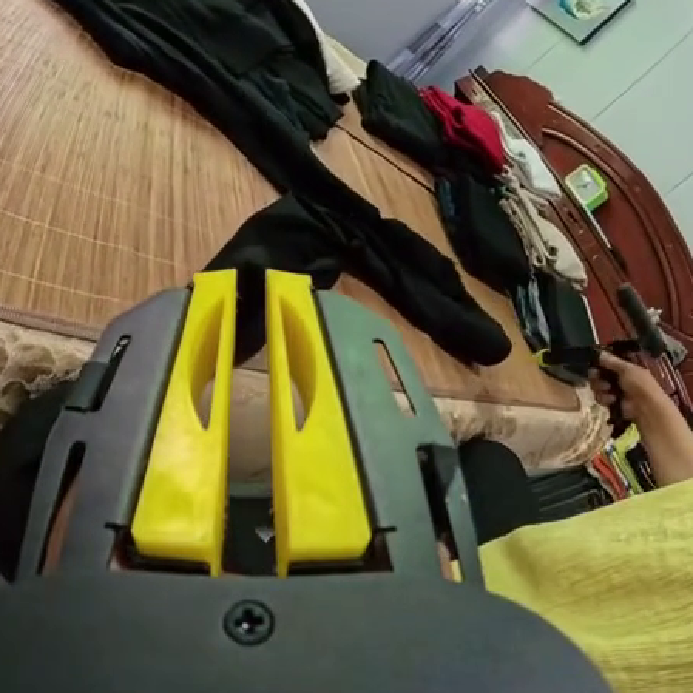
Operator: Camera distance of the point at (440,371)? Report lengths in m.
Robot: 0.91
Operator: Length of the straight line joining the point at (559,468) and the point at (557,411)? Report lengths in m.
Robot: 0.27
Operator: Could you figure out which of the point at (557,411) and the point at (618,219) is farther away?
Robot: point at (618,219)
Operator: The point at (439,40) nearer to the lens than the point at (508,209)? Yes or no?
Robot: No
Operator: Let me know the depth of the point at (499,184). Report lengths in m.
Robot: 1.81
